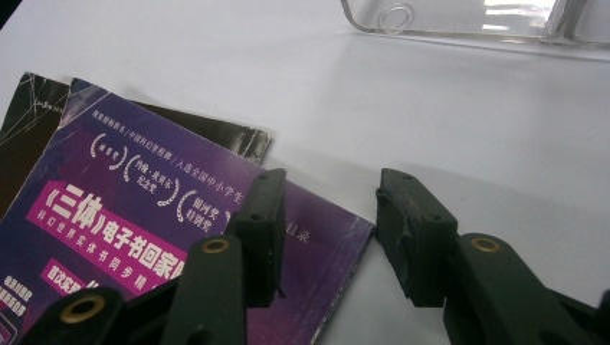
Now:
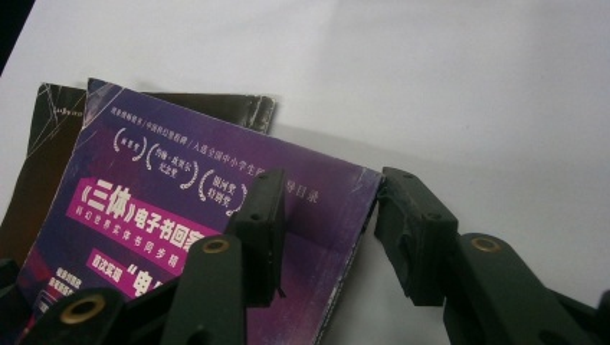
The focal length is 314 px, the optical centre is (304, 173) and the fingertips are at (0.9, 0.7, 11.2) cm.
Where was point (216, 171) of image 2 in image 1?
[198, 193]
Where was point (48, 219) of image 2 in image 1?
[4, 220]
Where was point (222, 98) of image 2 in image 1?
[215, 123]
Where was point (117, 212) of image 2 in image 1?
[84, 221]
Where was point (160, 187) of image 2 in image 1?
[135, 201]
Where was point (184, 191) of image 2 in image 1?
[161, 209]
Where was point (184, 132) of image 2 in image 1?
[170, 148]
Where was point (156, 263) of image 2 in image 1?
[120, 283]
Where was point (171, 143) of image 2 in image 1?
[154, 156]
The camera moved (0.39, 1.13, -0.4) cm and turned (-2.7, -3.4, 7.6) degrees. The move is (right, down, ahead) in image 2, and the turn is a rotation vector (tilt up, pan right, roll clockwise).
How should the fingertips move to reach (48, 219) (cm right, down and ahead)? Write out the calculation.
Match in image 1: (4, 220)
Lens distortion: small
With the camera's turn undone = (4, 220) rotated by (2.7, 3.4, -7.6) degrees = (47, 239)
Disparity in y = 239 - 219 = 20 px
Pixels from centre = 239 - 173 = 66 px
Depth = (focal length * move down - pixels from centre * move ahead) / disparity = (314 * 1.13 - 66 * (-0.4)) / 20 = (354.82 - (-26.4)) / 20 = 381.22 / 20 = 19.1 cm
Right of the camera: about -15.8 cm
Down from the camera: about 2.8 cm
From the fingertips = (right, down, depth) - fingertips = (-15.8, 2.8, 19.1) - (0.9, 0.7, 11.2) = (-16.7, 2.1, 7.9) cm
Is that point where the fingertips would close? no
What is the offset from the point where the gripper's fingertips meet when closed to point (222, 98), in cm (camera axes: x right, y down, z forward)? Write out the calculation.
Match in image 1: (215, 123)
Lens distortion: small
With the camera's turn undone = (215, 123) rotated by (2.7, 3.4, -7.6) degrees = (227, 120)
Disparity in y = 120 - 98 = 22 px
Pixels from centre = 120 - 173 = -53 px
Depth = (focal length * move down - pixels from centre * move ahead) / disparity = (314 * 1.13 - (-53) * (-0.4)) / 22 = (354.82 - 21.2) / 22 = 333.62 / 22 = 15.2 cm
Right of the camera = (x - centre x) * depth / focal length = (222 - 304) * 15.2 / 314 = -4.0 cm
Down from the camera = (y - centre y) * depth / focal length = (98 - 173) * 15.2 / 314 = -3.6 cm
From the fingertips = (right, down, depth) - fingertips = (-4.0, -3.6, 15.2) - (0.9, 0.7, 11.2) = (-4.9, -4.3, 4.0) cm
Is that point where the fingertips would close? no
